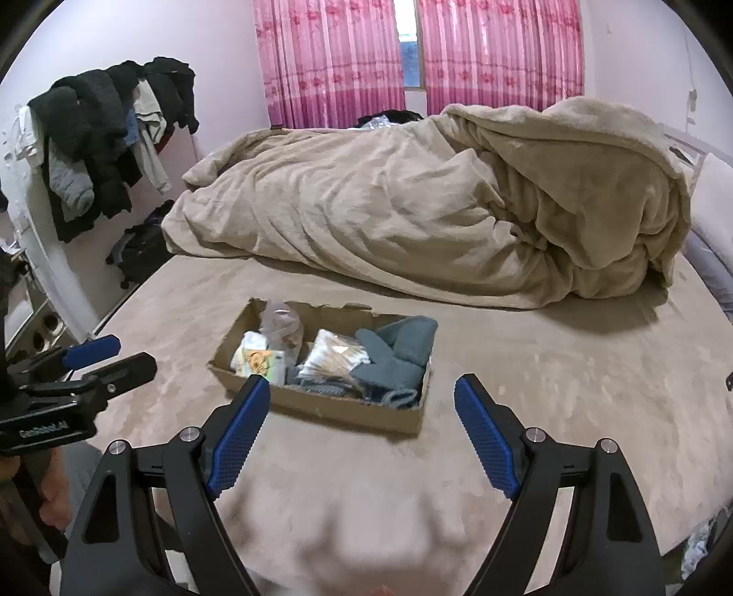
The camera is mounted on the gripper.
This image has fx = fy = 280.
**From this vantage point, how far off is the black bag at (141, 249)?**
1118 mm

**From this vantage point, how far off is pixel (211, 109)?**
1663 mm

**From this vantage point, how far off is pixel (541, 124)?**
253 mm

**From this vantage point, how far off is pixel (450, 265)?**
415 mm

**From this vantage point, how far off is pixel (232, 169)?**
602 mm

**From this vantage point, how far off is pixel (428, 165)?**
441 mm

